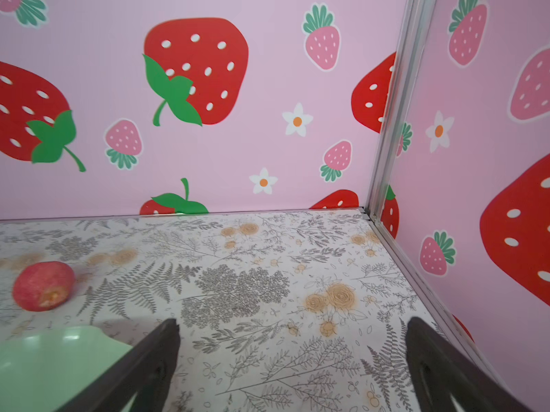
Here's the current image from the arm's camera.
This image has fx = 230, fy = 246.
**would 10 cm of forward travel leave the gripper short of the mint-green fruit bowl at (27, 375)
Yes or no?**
No.

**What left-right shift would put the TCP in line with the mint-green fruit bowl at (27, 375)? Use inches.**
Left by 9.7 in.

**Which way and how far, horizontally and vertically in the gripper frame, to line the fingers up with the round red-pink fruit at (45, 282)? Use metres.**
Left by 0.315 m and down by 0.135 m.

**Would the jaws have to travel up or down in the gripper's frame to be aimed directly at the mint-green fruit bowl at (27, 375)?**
Down.

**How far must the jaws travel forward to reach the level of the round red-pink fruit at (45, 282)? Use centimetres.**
16.2 cm.

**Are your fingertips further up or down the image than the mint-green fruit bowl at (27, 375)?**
Up.

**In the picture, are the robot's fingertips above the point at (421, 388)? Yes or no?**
Yes.

